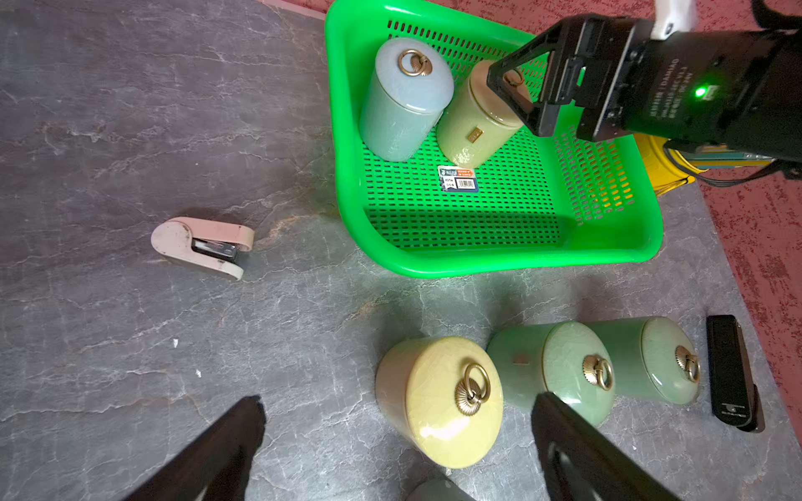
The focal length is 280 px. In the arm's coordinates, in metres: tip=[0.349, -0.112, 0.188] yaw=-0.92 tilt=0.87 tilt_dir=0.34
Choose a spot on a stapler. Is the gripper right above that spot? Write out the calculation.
Stapler: at (196, 242)
Where the gripper would land: (329, 375)
Offset right in the image ≈ -0.117 m
Offset up in the image ≈ 0.096 m
Image right, in the arm's axes = (cos(yaw), sin(yaw)) = (cos(-0.92), sin(-0.92)) = (0.606, -0.796)
Image up, in the arm's axes = (-sin(yaw), cos(yaw)) = (0.796, 0.606)
Move = offset right × image right + offset up × image up = -0.117 × (0.606, -0.796) + 0.096 × (0.796, 0.606) = (0.006, 0.151) m
Target = tip + move = (0.349, -0.112) + (0.006, 0.151) = (0.355, 0.039) m
Length of the move = √(0.006² + 0.151²) = 0.151 m
Lined up (within 0.02 m)? 0.151 ≥ 0.02, so no
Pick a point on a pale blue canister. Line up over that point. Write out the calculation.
Pale blue canister: at (410, 89)
Where the gripper would land: (329, 375)
Offset right in the image ≈ 0.041 m
Offset up in the image ≈ 0.227 m
Image right, in the arm's axes = (cos(yaw), sin(yaw)) = (cos(-0.92), sin(-0.92)) = (0.606, -0.796)
Image up, in the arm's axes = (-sin(yaw), cos(yaw)) = (0.796, 0.606)
Move = offset right × image right + offset up × image up = 0.041 × (0.606, -0.796) + 0.227 × (0.796, 0.606) = (0.206, 0.105) m
Target = tip + move = (0.349, -0.112) + (0.206, 0.105) = (0.555, -0.007) m
Length of the move = √(0.206² + 0.105²) = 0.231 m
Lined up already (within 0.02 m)? 0.231 ≥ 0.02, so no
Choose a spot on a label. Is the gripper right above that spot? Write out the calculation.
Label: at (458, 180)
Where the gripper would land: (329, 375)
Offset right in the image ≈ 0.144 m
Offset up in the image ≈ 0.215 m
Image right, in the arm's axes = (cos(yaw), sin(yaw)) = (cos(-0.92), sin(-0.92)) = (0.606, -0.796)
Image up, in the arm's axes = (-sin(yaw), cos(yaw)) = (0.796, 0.606)
Move = offset right × image right + offset up × image up = 0.144 × (0.606, -0.796) + 0.215 × (0.796, 0.606) = (0.258, 0.016) m
Target = tip + move = (0.349, -0.112) + (0.258, 0.016) = (0.607, -0.096) m
Length of the move = √(0.258² + 0.016²) = 0.258 m
Lined up (within 0.02 m)? 0.258 ≥ 0.02, so no
